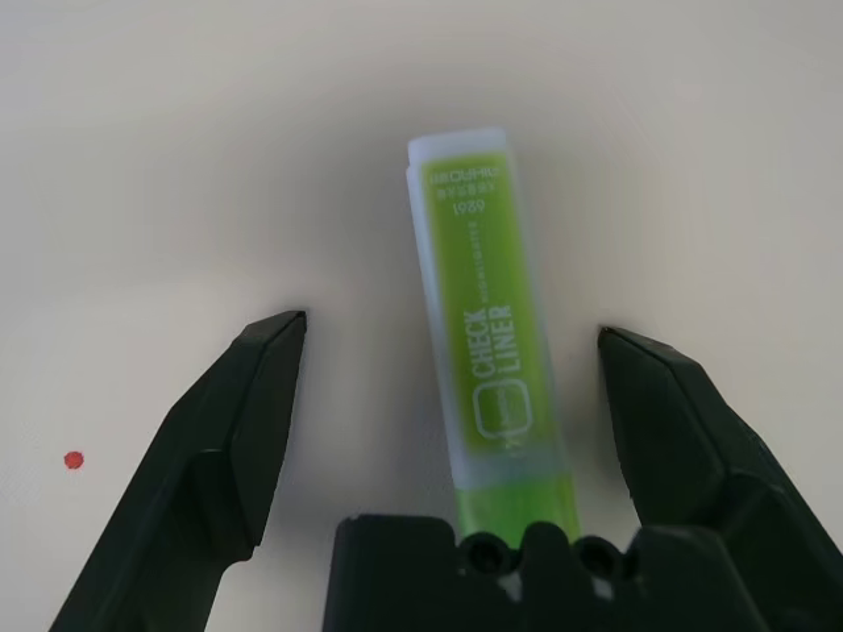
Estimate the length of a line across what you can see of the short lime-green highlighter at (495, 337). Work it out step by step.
True size ~ 2.2 cm
Edges: (432, 347), (543, 330)
Apparent size = sqrt((543 - 432)**2 + (347 - 330)**2) = 112 px
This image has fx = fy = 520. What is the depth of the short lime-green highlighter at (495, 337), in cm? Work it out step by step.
Depth = focal length * true size / apparent size = 520 * 2.2 / 112 = 10.2 cm
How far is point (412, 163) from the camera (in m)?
0.109
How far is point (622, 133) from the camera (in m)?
0.118
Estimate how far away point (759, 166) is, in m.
0.116
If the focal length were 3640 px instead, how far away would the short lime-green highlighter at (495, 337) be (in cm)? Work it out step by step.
Depth = focal length * true size / apparent size = 3640 * 2.2 / 112 = 71.5 cm
